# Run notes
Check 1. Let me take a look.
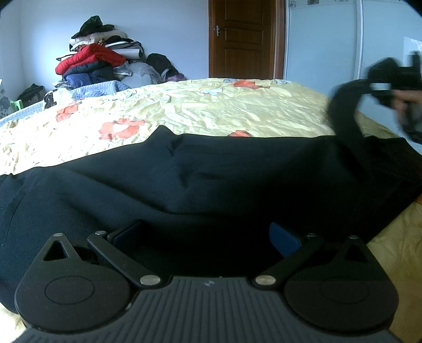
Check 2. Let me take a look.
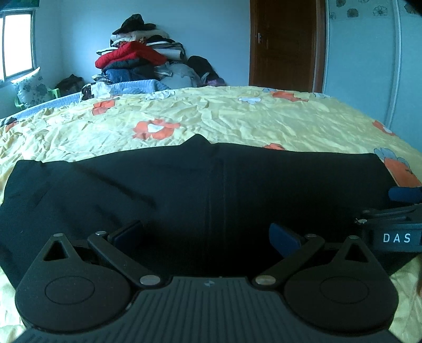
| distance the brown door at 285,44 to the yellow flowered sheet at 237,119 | 238.4cm |
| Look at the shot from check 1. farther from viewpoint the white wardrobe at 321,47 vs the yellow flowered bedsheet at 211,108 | The white wardrobe |
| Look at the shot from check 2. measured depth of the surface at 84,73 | 202.3cm |
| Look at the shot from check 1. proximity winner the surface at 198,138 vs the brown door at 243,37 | The surface at 198,138 |
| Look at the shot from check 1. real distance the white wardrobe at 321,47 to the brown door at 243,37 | 156.3cm |
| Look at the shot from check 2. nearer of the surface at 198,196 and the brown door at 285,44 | The surface at 198,196 |
